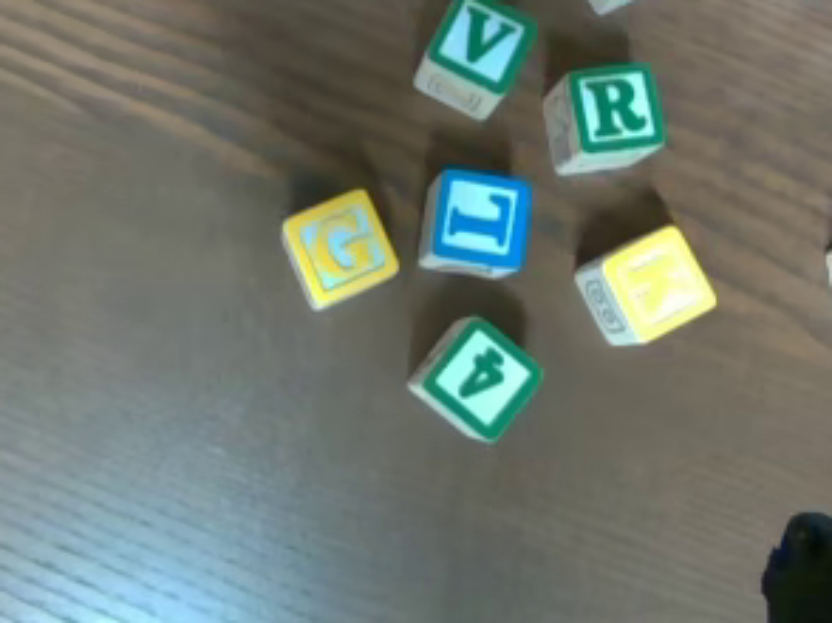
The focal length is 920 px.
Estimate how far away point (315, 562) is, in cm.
31.3
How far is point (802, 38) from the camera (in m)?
0.350
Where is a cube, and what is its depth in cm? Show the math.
Pixel: (476, 380)
Edge pixels: (437, 347), (519, 413)
Apparent span = √((519 − 437)² + (413 − 347)²) = 105 px
Physical span ≈ 3.3 cm
Distance from the camera = focal length × physical span / apparent span = 920 × 3.3 / 105 = 28.9 cm
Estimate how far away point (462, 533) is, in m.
0.317
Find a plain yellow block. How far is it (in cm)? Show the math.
Pixel: (655, 270)
Edge pixels: (637, 240), (679, 324)
Apparent span = √((679 − 637)² + (324 − 240)²) = 94 px
Physical span ≈ 3.0 cm
Distance from the camera = focal length × physical span / apparent span = 920 × 3.0 / 94 = 29.4 cm
